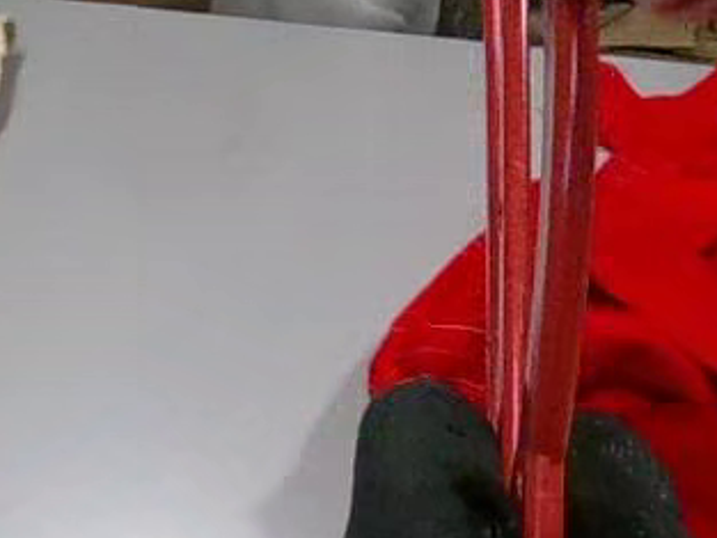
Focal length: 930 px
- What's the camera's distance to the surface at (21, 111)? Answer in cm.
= 57.2
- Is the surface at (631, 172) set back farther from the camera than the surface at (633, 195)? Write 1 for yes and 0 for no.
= 1
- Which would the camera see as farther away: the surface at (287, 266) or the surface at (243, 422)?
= surface at (287, 266)
